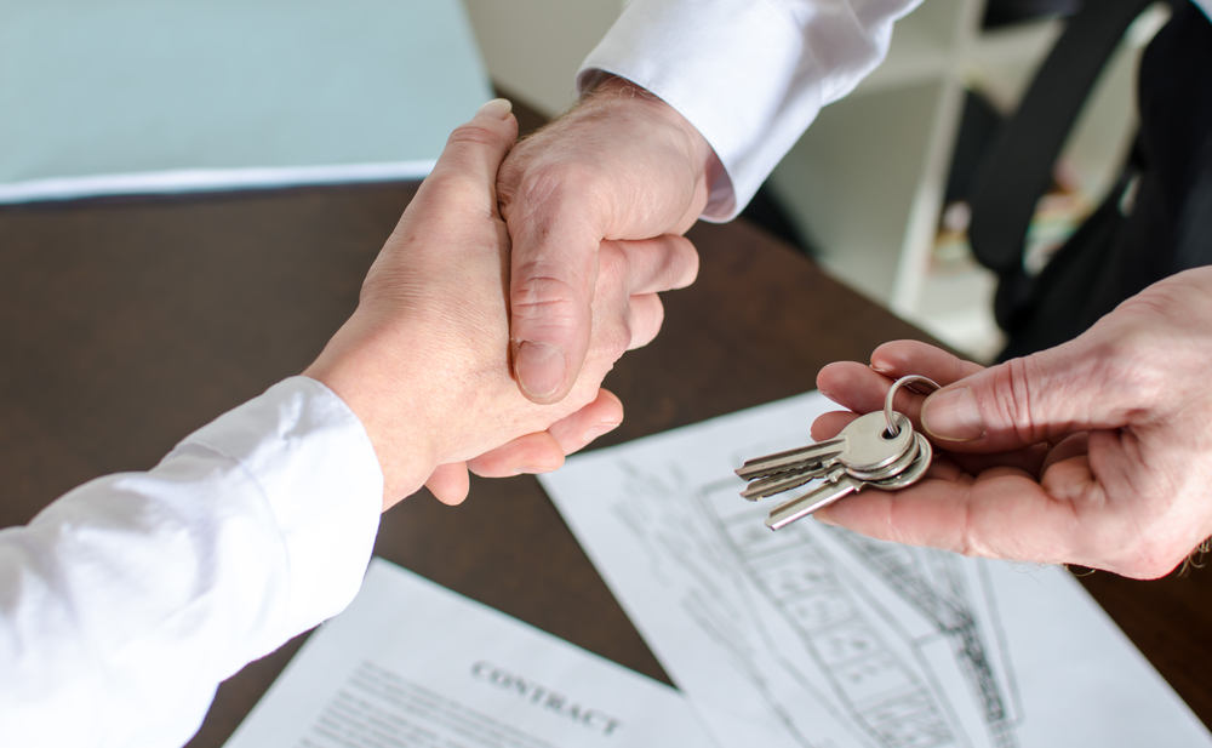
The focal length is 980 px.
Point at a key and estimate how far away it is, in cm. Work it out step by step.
Pixel: (830, 455)
Opposite edges: (741, 492), (912, 433)
Size in the image = sqrt((912 - 741)**2 + (492 - 433)**2) = 181 px
True size ~ 5.5 cm
Distance from the camera = focal length * true size / size in the image = 980 * 5.5 / 181 = 29.8 cm
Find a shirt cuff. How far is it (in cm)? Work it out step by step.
Pixel: (307, 487)
Opposite edges: (273, 388), (346, 604)
Size in the image = sqrt((346 - 273)**2 + (604 - 388)**2) = 228 px
True size ~ 6.6 cm
Distance from the camera = focal length * true size / size in the image = 980 * 6.6 / 228 = 28.4 cm
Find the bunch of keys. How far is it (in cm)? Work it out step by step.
Pixel: (844, 463)
Opposite edges: (749, 500), (919, 434)
Size in the image = sqrt((919 - 749)**2 + (500 - 434)**2) = 182 px
True size ~ 5.5 cm
Distance from the camera = focal length * true size / size in the image = 980 * 5.5 / 182 = 29.6 cm
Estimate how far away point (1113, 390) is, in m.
0.274
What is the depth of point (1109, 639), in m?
0.389
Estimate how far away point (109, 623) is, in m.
0.253
